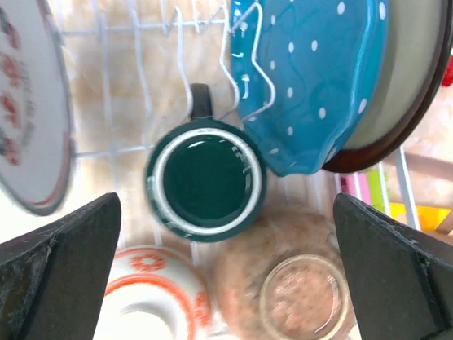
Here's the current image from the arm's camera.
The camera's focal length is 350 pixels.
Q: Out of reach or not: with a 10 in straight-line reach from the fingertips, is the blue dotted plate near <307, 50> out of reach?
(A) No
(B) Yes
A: (A)
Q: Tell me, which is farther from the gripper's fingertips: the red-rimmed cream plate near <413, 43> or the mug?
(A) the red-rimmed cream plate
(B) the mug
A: (A)
